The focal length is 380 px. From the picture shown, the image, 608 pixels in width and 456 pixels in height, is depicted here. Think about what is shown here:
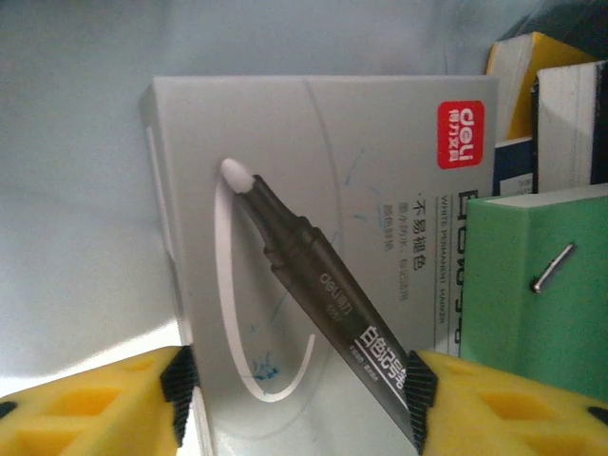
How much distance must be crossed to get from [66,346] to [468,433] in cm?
11.5

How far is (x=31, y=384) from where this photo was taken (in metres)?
0.11

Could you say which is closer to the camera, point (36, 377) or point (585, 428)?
point (585, 428)

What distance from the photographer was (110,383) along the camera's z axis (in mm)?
71

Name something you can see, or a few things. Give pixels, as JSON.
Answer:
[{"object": "grey box", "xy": [370, 172]}]

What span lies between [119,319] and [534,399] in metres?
0.12

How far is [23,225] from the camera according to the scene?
10.6 centimetres

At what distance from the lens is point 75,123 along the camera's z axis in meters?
0.11

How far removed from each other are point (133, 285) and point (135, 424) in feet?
0.21

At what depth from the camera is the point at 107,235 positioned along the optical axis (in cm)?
11.5

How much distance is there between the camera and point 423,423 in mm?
83

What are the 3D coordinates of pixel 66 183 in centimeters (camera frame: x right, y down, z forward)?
(-6.8, -1.4, 10.8)

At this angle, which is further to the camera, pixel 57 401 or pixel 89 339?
pixel 89 339

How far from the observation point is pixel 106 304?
119 mm

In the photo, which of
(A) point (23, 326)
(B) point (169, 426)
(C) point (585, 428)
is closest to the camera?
(C) point (585, 428)

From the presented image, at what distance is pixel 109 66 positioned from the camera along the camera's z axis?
10.7 centimetres

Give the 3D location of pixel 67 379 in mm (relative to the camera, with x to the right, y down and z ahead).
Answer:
(-45, 29, 72)

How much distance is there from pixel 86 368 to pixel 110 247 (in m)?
0.04
